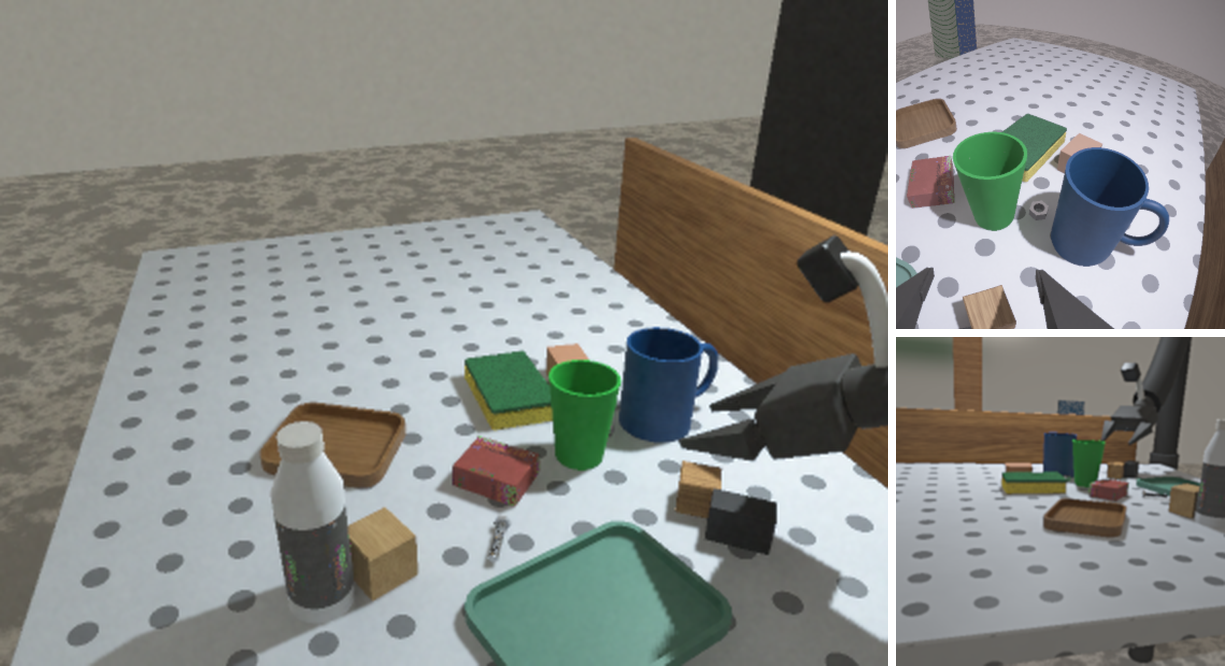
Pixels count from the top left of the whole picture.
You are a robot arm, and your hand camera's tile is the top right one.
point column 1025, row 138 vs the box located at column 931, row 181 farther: Point column 1025, row 138.
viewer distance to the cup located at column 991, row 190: 19 centimeters.
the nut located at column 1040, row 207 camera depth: 28 centimeters.
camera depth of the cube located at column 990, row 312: 15 centimeters.
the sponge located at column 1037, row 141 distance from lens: 33 centimeters.
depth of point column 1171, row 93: 64 centimeters.
